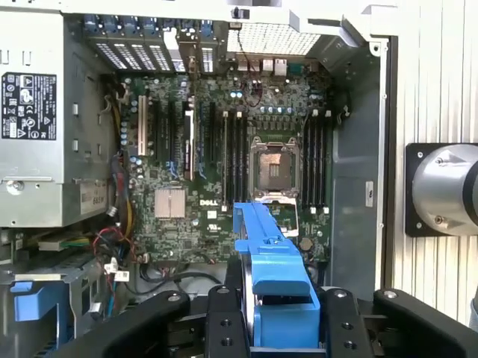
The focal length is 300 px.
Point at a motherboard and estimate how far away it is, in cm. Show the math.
Location: (211, 143)
Endpoints: (129, 164), (329, 163)
Size in pixels = √((329 − 129)² + (164 − 163)²) = 200 px
Real size ≈ 30.7 cm
Depth = focal length × real size ÷ size in pixels = 300 × 30.7 ÷ 200 = 46.0 cm
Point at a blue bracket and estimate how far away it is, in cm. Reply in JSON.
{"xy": [287, 324], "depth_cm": 10.0}
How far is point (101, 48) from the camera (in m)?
0.357
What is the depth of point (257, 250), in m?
0.122
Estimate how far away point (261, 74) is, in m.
0.446
